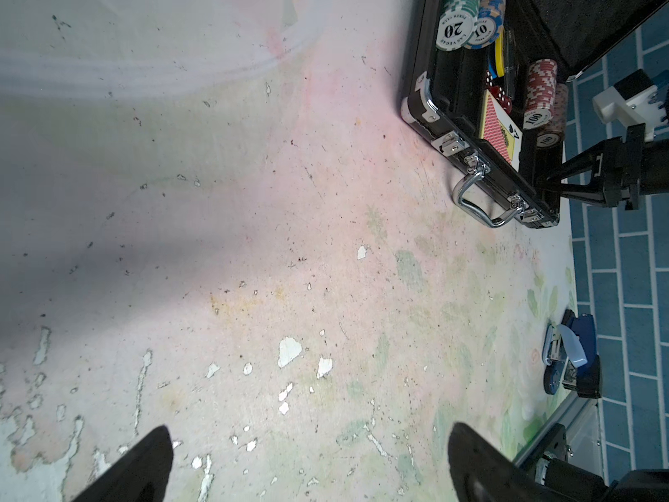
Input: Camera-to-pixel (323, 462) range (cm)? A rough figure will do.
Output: 21 cm
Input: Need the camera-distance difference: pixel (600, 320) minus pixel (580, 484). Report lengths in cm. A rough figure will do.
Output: 24 cm
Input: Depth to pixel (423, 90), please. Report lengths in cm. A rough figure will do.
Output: 26 cm
